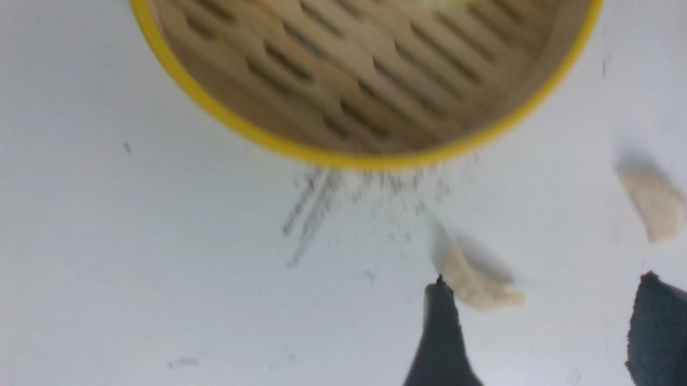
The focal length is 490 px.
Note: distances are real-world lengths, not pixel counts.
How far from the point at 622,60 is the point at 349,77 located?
179 mm

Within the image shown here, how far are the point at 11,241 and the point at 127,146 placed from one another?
8.1 cm

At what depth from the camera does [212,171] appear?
0.277 metres

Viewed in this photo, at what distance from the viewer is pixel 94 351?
28.0 cm

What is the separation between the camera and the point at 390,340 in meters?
0.304

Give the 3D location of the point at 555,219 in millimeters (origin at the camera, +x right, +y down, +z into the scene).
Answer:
(128, 11, 309)

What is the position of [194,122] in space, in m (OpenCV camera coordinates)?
(-0.089, -0.045, 0.272)

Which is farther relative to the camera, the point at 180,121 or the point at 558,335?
the point at 558,335

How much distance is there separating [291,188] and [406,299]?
9.9 centimetres

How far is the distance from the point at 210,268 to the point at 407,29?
172 mm

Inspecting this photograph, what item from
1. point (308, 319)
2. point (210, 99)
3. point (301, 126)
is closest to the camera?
point (210, 99)

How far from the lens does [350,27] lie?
0.815ft

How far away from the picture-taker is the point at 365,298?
29.8cm

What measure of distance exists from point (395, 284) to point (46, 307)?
0.199m

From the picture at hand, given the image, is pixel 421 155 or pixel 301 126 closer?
pixel 421 155

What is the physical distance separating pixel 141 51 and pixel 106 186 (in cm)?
7.7

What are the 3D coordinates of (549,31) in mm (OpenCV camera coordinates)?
(100, -87, 249)

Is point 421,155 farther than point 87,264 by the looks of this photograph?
No

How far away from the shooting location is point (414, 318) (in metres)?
0.304

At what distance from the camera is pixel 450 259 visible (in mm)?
302

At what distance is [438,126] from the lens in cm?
26.3

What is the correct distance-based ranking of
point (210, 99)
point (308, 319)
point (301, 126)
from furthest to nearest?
1. point (308, 319)
2. point (301, 126)
3. point (210, 99)

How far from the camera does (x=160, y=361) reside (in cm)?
28.5
